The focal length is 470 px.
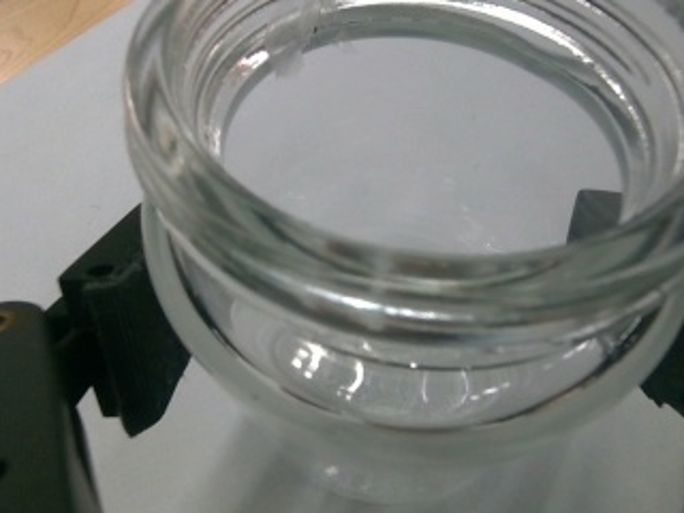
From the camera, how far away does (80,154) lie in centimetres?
19.3

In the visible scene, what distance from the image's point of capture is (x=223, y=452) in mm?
132

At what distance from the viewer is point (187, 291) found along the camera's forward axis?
0.080 metres

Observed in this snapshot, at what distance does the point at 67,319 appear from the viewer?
76mm

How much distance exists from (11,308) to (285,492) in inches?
3.34

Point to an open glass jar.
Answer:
[437,246]

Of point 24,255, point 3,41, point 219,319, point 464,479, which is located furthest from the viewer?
point 3,41

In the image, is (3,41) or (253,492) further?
(3,41)

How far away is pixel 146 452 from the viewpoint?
0.134 meters

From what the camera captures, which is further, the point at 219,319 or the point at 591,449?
the point at 591,449

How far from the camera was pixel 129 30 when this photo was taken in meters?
0.236

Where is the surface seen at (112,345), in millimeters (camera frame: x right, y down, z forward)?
(-37, 14, 76)

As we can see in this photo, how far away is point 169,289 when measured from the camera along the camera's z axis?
0.080 meters

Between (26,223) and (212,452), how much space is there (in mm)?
113

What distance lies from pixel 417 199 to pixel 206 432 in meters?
0.109

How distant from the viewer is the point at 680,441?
0.416ft

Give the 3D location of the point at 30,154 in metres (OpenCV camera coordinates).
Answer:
(-0.126, -0.041, 0.194)

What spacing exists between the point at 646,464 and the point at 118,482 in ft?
0.481
